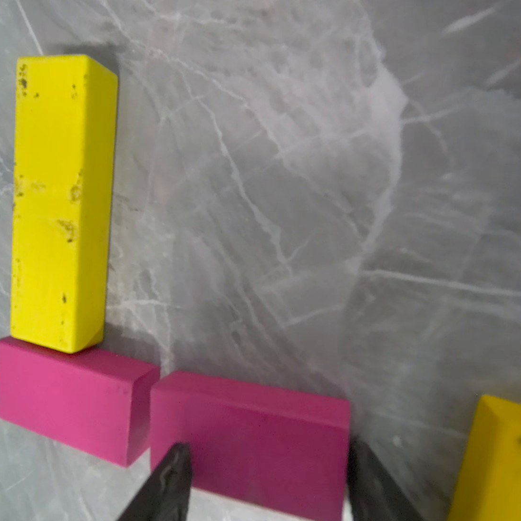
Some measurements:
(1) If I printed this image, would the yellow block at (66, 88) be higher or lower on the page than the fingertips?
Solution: higher
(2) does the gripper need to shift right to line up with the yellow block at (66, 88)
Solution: no
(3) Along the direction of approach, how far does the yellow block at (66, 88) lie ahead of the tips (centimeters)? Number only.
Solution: 5.0
